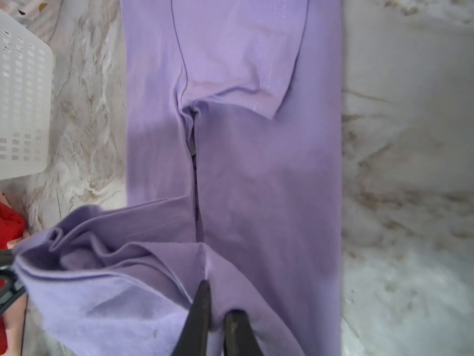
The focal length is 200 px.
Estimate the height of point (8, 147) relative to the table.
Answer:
~5.6 cm.
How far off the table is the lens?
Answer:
~14.1 cm.
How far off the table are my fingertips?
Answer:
~6.0 cm.
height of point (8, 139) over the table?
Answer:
~5.6 cm.
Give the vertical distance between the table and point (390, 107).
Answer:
~0.0 cm.
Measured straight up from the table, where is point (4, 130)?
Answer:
~6.1 cm.
